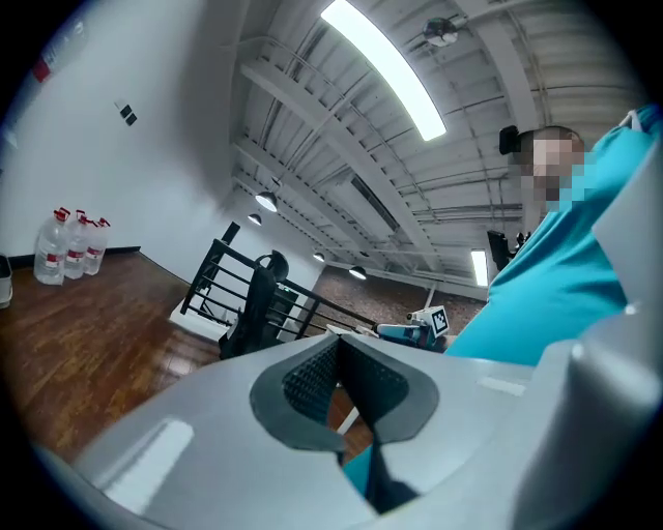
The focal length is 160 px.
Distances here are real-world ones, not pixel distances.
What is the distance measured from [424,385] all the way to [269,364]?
0.07 m

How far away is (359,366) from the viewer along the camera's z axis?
83mm

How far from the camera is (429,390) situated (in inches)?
1.79

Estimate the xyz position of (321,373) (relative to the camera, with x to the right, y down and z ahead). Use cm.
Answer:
(-0.7, 6.6, 8.1)

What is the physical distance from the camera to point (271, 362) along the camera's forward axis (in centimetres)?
6.7

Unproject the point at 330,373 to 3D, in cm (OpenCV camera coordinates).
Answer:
(-0.2, 7.4, 9.1)

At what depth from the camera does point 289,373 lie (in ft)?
0.20

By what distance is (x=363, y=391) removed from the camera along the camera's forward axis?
7.9 cm

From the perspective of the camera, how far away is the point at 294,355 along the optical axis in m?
0.08

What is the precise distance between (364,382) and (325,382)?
0.95 inches

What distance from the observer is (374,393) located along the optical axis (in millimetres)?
70

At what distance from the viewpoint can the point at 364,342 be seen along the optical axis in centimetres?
9.4

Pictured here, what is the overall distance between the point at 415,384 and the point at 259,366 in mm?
71

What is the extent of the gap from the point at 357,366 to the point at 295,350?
39 millimetres
